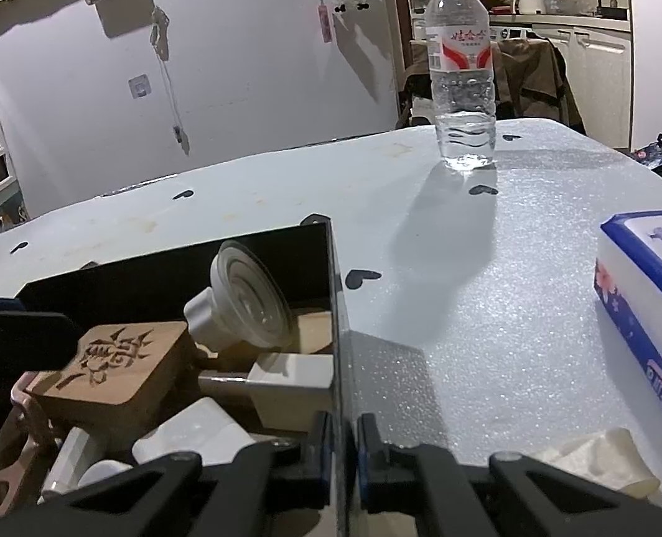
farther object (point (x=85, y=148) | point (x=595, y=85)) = Point (x=595, y=85).
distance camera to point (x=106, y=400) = 6.9 inches.
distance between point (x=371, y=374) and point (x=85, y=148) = 48.4 inches.
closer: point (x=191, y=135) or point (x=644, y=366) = Point (x=644, y=366).
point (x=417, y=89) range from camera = 43.8 inches.
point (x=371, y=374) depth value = 9.0 inches.
